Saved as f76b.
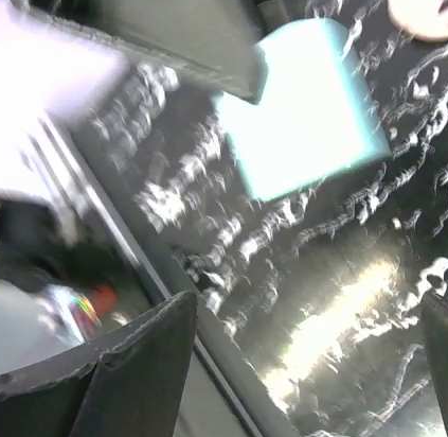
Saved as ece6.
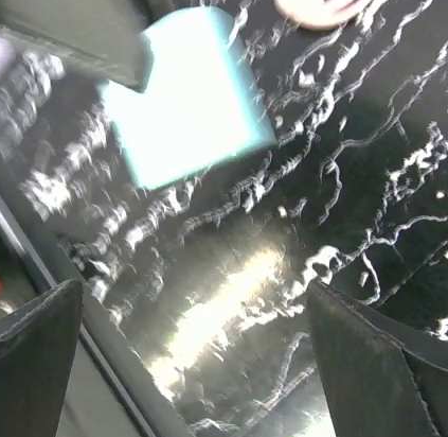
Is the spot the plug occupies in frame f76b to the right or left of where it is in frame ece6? Right.
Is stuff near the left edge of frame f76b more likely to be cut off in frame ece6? Yes.
